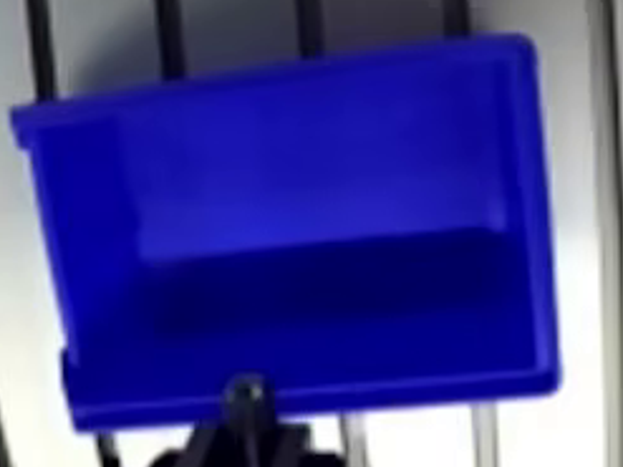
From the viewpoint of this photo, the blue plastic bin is 0.337 meters away.
